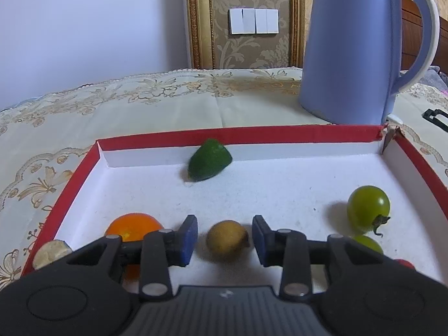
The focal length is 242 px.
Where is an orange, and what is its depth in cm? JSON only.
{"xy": [134, 226], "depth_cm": 13.4}
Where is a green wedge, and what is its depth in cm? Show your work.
Location: (209, 164)
Endpoints: (190, 180), (224, 146)
Apparent span = sqrt((224 - 190)^2 + (180 - 146)^2) = 48 px
True span: about 4.2 cm
Depth = focal length * true span / apparent span = 242 * 4.2 / 48 = 21.2 cm
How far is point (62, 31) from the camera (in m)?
0.605
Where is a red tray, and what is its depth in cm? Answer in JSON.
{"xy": [81, 170], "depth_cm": 18.8}
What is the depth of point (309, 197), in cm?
19.4
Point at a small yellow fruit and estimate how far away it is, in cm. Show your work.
Location: (227, 240)
Endpoints: (205, 240), (247, 240)
Apparent span = 247 - 205 = 42 px
True span: about 2.7 cm
Depth = focal length * true span / apparent span = 242 * 2.7 / 42 = 15.6 cm
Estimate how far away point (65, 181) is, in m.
0.218
